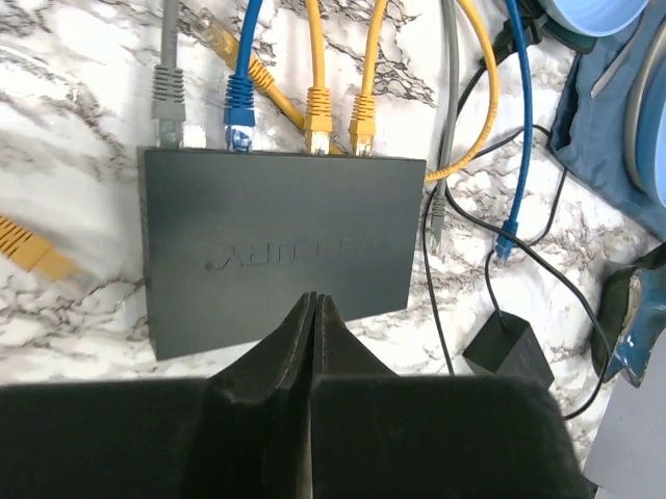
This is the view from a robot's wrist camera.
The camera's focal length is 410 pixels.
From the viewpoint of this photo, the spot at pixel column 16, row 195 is 16.8 cm away.
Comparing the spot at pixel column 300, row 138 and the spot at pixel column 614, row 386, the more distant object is the spot at pixel column 614, row 386.
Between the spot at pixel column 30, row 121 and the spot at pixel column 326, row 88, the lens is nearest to the spot at pixel column 30, row 121.
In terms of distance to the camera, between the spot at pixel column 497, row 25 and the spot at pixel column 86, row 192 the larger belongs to the spot at pixel column 497, row 25.
